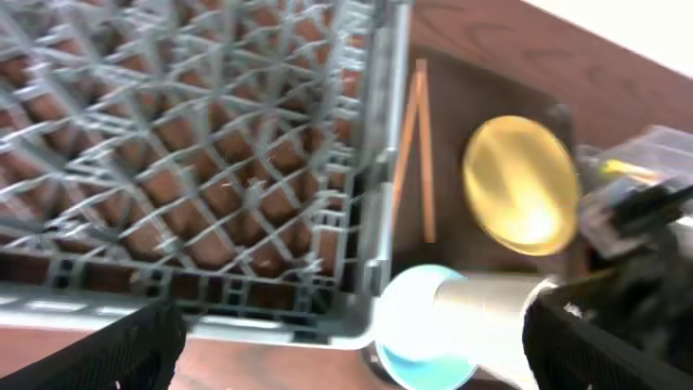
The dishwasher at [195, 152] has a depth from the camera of 0.340 metres.
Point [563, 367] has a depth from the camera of 0.078 metres.
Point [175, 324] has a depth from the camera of 0.097 metres.
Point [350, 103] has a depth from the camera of 0.399 metres.
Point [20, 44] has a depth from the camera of 0.304 metres.
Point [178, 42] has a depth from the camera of 0.351 metres.
